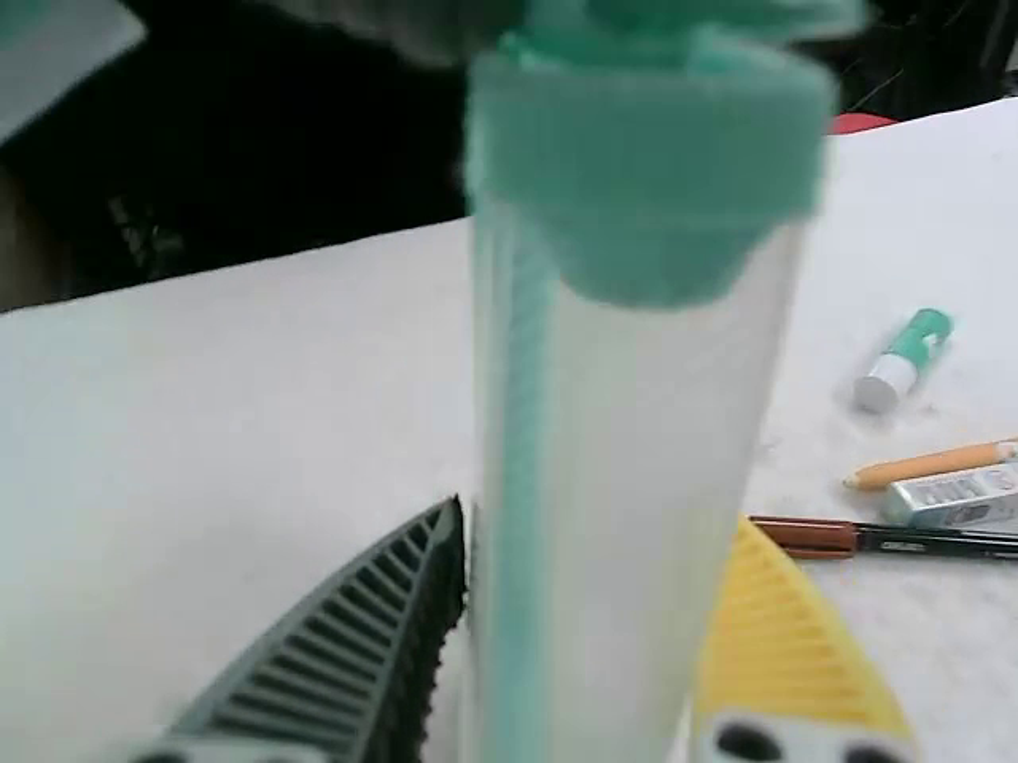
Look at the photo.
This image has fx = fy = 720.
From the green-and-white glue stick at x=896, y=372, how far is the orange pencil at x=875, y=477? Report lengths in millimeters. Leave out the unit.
68
